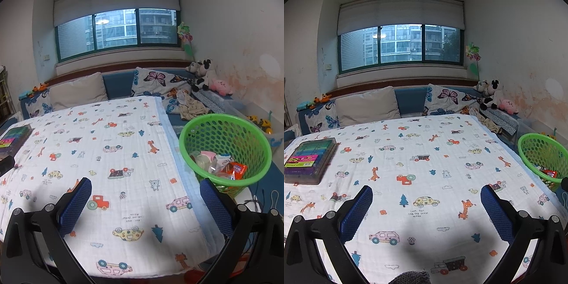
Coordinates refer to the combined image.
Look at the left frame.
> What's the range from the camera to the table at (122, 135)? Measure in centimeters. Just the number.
40.3
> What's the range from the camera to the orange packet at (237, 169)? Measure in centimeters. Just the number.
31.6
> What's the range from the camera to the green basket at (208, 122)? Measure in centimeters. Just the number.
40.5
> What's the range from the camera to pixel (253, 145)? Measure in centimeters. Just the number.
31.6
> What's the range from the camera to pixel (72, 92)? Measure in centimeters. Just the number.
111.7
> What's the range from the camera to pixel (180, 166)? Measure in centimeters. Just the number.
28.9
